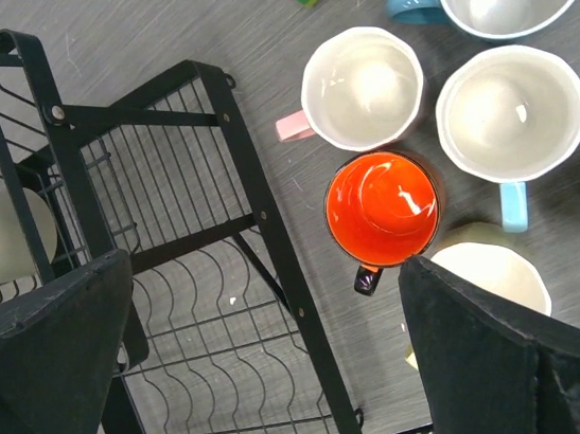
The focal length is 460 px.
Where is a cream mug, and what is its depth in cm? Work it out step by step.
Position in the image: (364, 82)
Edge pixels: (344, 150), (362, 28)
Size in the image = √((362 − 344)² + (150 − 28)²) = 123 px
Actual size ≈ 8.1 cm
Depth = focal length × actual size / size in the image = 460 × 8.1 / 123 = 30.3 cm
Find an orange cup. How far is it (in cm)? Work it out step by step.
Position in the image: (386, 188)
Edge pixels: (339, 245), (432, 167)
Size in the image = √((432 − 339)² + (245 − 167)²) = 121 px
Actual size ≈ 9.1 cm
Depth = focal length × actual size / size in the image = 460 × 9.1 / 121 = 34.6 cm
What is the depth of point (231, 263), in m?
0.478
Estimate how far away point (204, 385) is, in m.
0.519
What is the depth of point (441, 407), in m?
0.112
